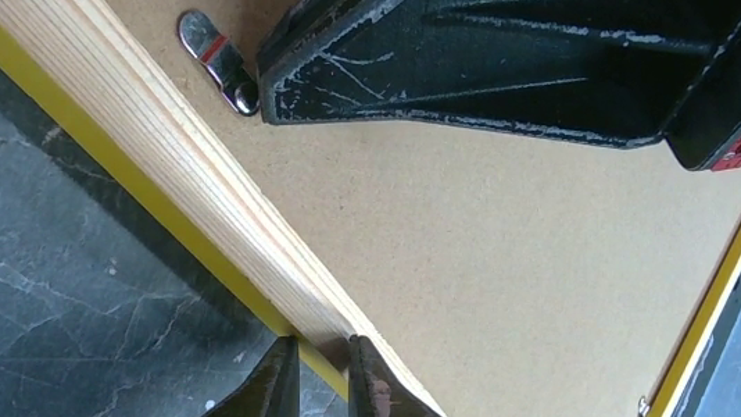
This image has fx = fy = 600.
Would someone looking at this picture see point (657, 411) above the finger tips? no
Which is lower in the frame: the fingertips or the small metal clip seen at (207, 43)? the fingertips
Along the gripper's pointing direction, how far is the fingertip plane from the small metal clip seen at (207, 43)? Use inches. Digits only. 1.1
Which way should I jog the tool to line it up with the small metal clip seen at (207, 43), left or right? left
